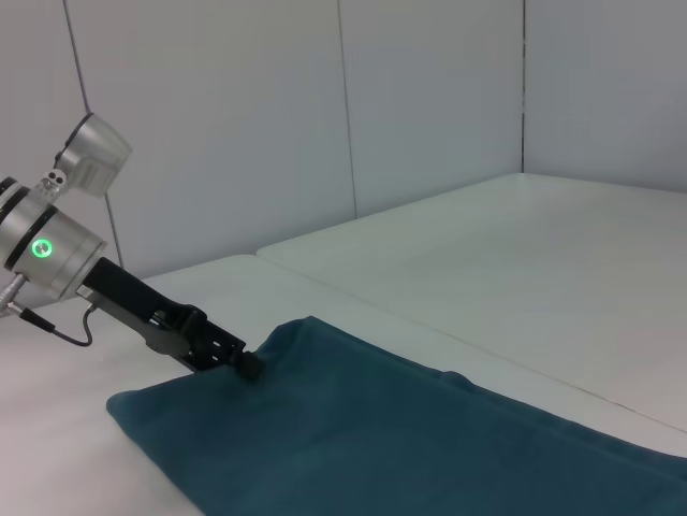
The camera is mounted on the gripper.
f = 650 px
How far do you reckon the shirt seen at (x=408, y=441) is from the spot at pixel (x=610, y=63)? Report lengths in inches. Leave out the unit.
33.6
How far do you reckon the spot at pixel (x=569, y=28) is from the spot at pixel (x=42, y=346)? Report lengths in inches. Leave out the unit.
37.6
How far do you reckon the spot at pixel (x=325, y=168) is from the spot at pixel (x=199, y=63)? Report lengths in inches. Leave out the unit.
10.1
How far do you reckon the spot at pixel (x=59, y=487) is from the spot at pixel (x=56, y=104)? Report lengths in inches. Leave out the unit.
19.7
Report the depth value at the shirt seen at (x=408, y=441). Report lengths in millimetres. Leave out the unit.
479
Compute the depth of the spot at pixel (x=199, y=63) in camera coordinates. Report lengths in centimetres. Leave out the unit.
88.0
